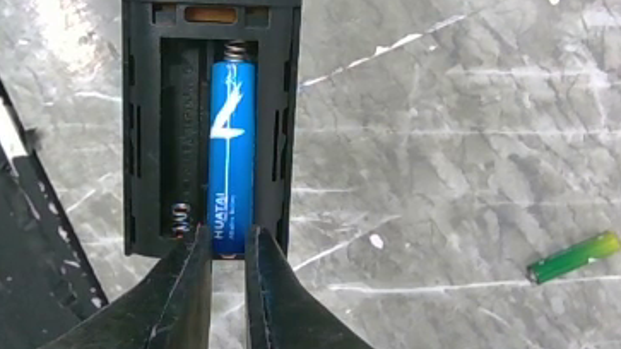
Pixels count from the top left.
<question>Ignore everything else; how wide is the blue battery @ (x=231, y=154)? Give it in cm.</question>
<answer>1.0 centimeters</answer>
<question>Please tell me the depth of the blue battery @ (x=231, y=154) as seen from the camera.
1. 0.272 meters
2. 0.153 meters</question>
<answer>2</answer>
